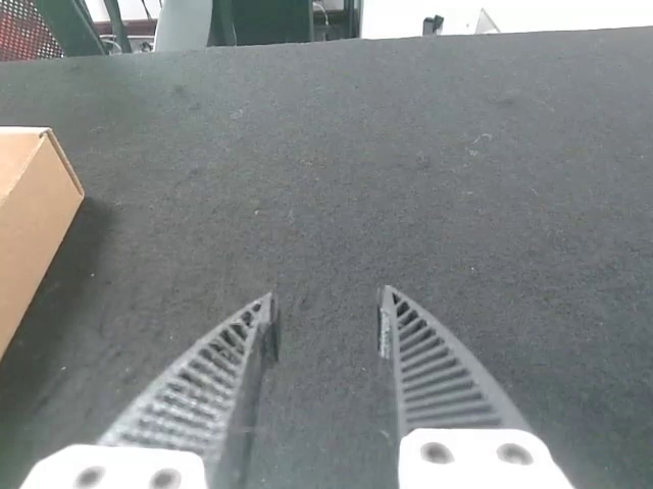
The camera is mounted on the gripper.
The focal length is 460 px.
what is distance of the surface at (44,175) to the camera
Report lengths in meters. Return JSON.

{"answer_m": 0.252}

Tell me: the surface at (416,240) or the surface at (559,167), which is nearer the camera? Return JSON.

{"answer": "surface at (416,240)"}

I need to know which is nearer the camera, the surface at (255,221) or the surface at (493,19). Return JSON.

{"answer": "surface at (255,221)"}

Tell me how far into the scene the surface at (58,413) sits, measured from the camera. Report lengths in meters. Return JSON.

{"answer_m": 0.199}

